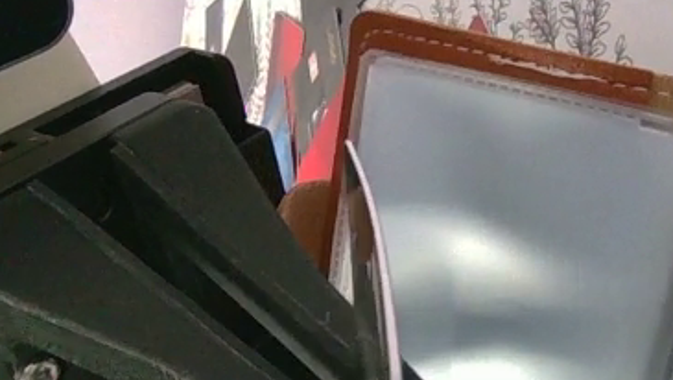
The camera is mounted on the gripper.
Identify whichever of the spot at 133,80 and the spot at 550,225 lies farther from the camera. spot at 133,80
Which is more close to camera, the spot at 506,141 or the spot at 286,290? spot at 286,290
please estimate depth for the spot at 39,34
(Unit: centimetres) 13.8
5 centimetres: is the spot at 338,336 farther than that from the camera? Yes
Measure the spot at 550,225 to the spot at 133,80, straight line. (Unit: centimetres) 9.5
